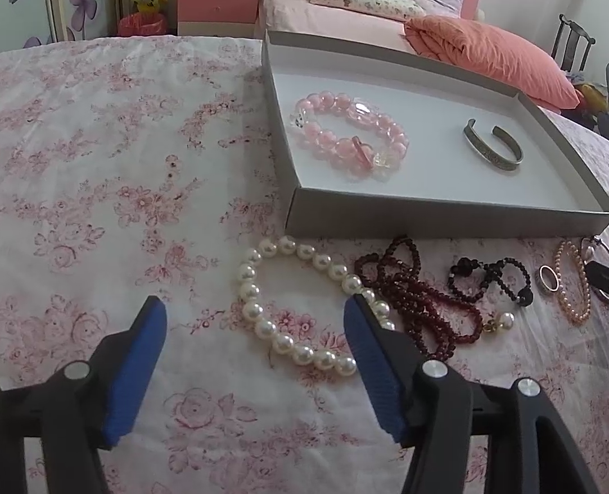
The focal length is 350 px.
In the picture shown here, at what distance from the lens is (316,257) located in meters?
0.168

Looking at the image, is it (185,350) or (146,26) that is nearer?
(185,350)

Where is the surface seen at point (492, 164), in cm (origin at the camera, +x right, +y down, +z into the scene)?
(17.0, -6.9, 26.9)

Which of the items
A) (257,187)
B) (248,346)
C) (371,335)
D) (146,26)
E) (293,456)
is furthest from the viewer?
(146,26)

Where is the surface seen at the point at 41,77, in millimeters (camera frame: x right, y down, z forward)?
(-246, -159, 227)

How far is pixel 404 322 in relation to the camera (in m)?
0.163

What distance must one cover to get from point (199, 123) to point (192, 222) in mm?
89

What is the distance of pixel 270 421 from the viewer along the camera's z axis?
124 millimetres

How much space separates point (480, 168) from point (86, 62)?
377mm

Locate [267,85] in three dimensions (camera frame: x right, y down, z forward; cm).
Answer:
(-2.4, -11.8, 23.1)

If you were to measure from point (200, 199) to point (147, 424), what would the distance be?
119 millimetres

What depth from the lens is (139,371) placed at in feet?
0.279

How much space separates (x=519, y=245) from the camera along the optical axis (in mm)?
217

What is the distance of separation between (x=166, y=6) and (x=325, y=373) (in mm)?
2062

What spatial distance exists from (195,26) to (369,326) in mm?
1953

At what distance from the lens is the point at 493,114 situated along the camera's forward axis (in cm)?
33.6

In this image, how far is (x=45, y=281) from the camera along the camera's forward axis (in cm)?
13.1

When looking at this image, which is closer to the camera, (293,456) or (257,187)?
(293,456)

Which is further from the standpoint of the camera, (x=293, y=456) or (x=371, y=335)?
(x=293, y=456)

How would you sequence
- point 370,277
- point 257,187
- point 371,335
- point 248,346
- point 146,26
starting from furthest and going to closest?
1. point 146,26
2. point 257,187
3. point 370,277
4. point 248,346
5. point 371,335

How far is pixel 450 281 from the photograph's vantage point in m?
0.181

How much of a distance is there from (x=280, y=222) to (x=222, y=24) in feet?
6.036

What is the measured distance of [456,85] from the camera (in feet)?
1.090
